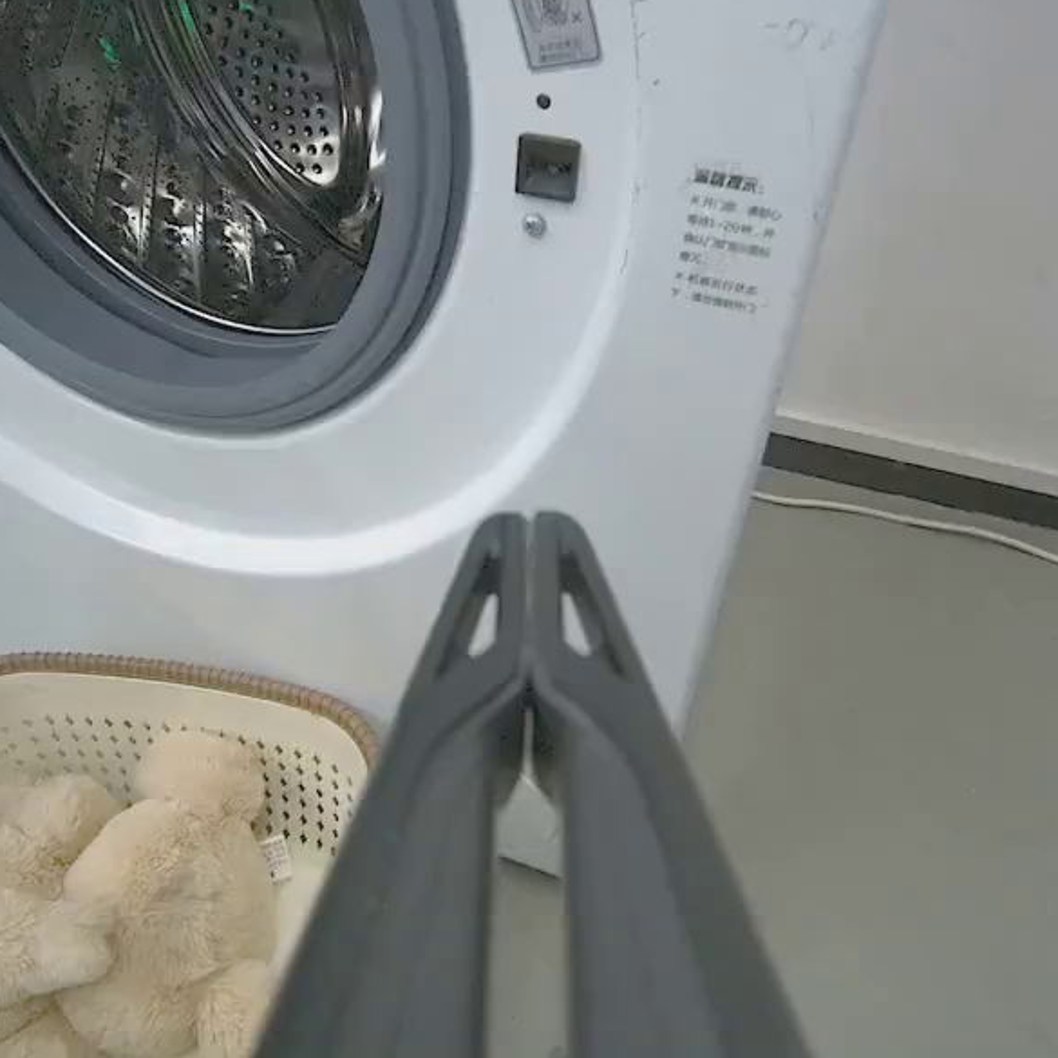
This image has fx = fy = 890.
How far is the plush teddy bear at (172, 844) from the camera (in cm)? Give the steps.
Real span ≈ 17.7 cm
Endpoints: (163, 1056), (178, 731)
Span in pixels = √((178 - 163)² + (1056 - 731)²) = 325 px
Distance from the camera = focal length × real span / span in pixels = 890 × 17.7 / 325 = 48.5 cm
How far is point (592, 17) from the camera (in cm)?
28.5
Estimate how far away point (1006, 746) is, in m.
0.704
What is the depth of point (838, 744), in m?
0.702
